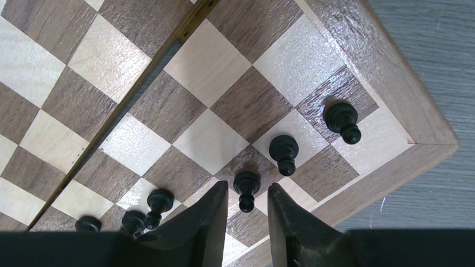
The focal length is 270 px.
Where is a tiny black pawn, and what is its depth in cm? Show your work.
Position in the image: (246, 185)
Edges: (239, 208), (250, 172)
Size in pixels = sqrt((250 - 239)**2 + (208 - 172)**2) = 38 px
True size ~ 2.2 cm
Distance = focal length * true size / size in pixels = 270 * 2.2 / 38 = 15.6 cm
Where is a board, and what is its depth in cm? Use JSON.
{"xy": [302, 54], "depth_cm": 12.3}
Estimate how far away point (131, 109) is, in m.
0.14
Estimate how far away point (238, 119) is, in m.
0.14
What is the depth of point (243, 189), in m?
0.15
